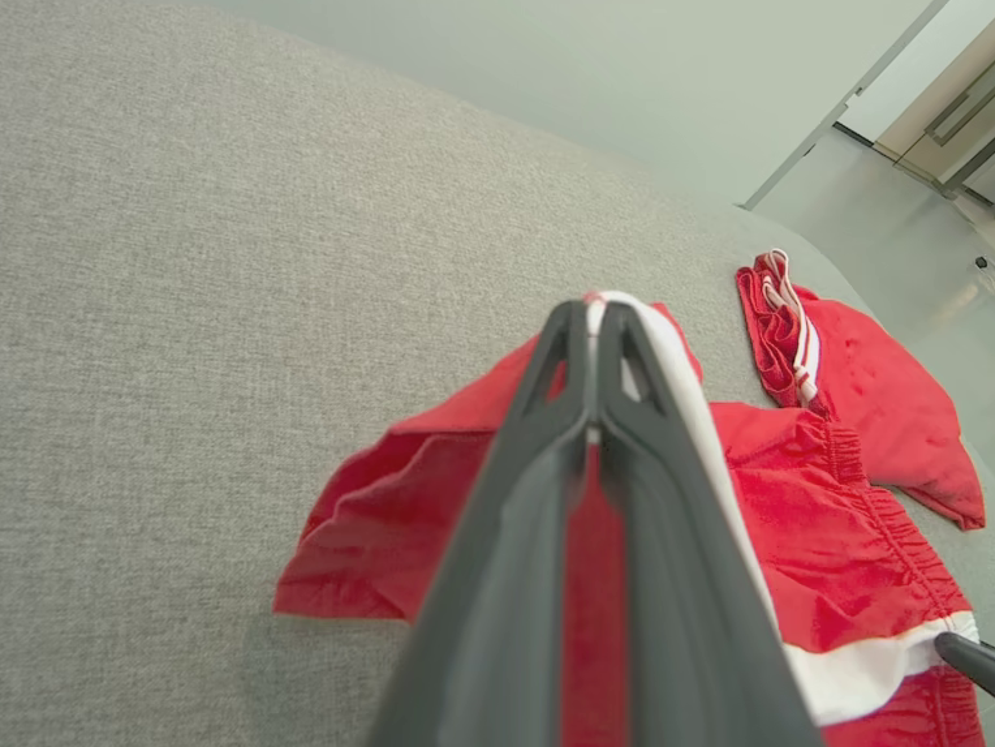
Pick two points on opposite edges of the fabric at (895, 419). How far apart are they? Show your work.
Real size: about 22.2 cm
Edges: (738, 289), (981, 490)
Size in the image = sqrt((981 - 738)^2 + (490 - 289)^2) = 315 px
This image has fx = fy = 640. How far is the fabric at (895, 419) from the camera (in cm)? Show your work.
Depth = focal length * real size / size in the image = 640 * 22.2 / 315 = 45.1 cm
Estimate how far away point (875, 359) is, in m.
0.482
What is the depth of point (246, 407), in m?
0.208
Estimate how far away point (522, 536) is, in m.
0.062
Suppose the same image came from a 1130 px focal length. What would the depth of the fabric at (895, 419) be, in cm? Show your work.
Depth = focal length * real size / size in the image = 1130 * 22.2 / 315 = 79.6 cm
